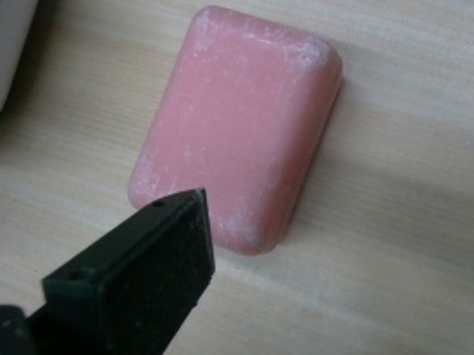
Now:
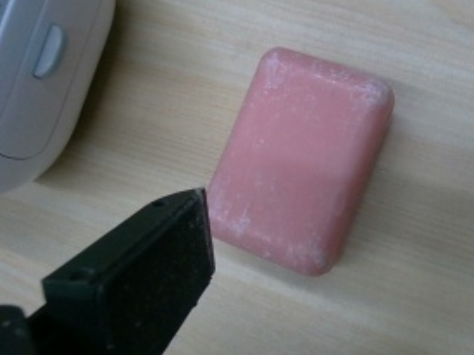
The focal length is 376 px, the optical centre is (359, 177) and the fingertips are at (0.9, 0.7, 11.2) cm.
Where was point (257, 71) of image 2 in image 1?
[188, 32]
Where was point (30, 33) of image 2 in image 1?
out of view
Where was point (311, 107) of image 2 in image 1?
[243, 70]
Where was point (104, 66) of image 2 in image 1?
[39, 33]
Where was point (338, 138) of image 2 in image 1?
[272, 104]
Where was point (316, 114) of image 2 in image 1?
[248, 77]
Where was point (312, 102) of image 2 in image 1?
[244, 64]
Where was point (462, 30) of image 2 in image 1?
out of view
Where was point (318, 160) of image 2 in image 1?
[250, 128]
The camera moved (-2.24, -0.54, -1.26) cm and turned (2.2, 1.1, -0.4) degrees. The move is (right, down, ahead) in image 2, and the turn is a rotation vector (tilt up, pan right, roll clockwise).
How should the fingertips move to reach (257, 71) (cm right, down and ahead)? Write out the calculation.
Same point in image 1: (188, 32)
Lens distortion: small
Without the rotation = (188, 32) rotated by (-2.2, -1.1, 0.4) degrees = (183, 46)
Parallax in x = 183 - 257 = -74 px
Pixels from centre = 183 - 359 = -176 px
Depth = (focal length * move right - pixels from centre * move ahead) / parallax = (376 * (-2.24) - (-176) * (-1.26)) / (-74) = (-842.24 - 221.76) / (-74) = -1064 / (-74) = 14.4 cm
Right of the camera = (x - centre x) * depth / focal length = (257 - 359) * 14.4 / 376 = -3.9 cm
Down from the camera = (y - centre y) * depth / focal length = (71 - 177) * 14.4 / 376 = -4.1 cm
From the fingertips = (right, down, depth) - fingertips = (-3.9, -4.1, 14.4) - (0.9, 0.7, 11.2) = (-4.8, -4.8, 3.2) cm
Would the fingertips close on that exact spot? no
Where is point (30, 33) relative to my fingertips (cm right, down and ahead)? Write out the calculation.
Same point in image 1: out of view, so can't triangulate
Estimated depth: about 12.4 cm
Right of the camera: about -11.0 cm
Down from the camera: about -4.8 cm
From the fingertips = (right, down, depth) - fingertips = (-11.0, -4.8, 12.4) - (0.9, 0.7, 11.2) = (-11.9, -5.5, 1.2) cm
Would the fingertips close on that exact spot? no
